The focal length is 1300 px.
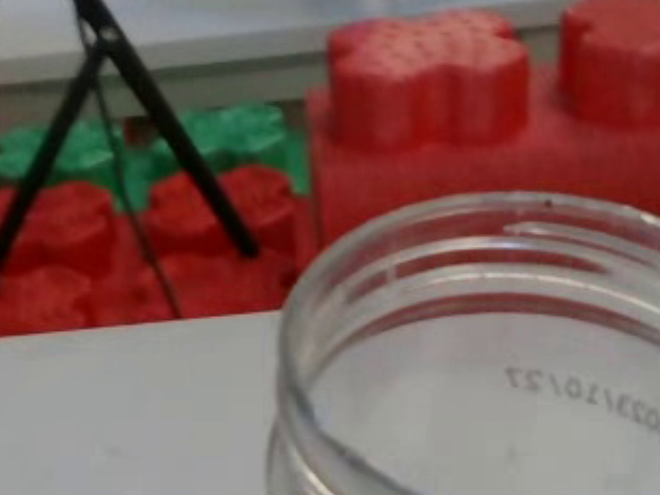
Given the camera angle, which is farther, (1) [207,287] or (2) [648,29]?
(1) [207,287]

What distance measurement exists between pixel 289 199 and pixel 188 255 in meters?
0.122

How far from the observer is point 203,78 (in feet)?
4.316

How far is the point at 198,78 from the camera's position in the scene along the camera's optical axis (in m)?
1.315

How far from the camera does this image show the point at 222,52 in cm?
130.6

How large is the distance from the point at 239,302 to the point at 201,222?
13.6 centimetres

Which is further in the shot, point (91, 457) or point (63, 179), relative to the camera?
point (63, 179)

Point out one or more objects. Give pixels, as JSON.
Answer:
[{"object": "jar", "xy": [551, 483]}]

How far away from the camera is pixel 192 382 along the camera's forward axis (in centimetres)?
71.3

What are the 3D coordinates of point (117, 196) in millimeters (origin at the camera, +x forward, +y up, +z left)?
(1168, 46, 192)

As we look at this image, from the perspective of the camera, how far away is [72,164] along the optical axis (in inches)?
46.39

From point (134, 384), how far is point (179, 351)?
4.1 centimetres

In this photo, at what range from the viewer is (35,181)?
2.963 feet

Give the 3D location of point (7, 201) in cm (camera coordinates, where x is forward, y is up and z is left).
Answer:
(109.8, 4.0, 27.4)

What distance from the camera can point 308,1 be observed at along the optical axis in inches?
54.59

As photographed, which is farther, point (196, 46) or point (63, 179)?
point (196, 46)

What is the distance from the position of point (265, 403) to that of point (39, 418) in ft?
0.404

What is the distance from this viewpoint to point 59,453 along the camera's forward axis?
65.8cm
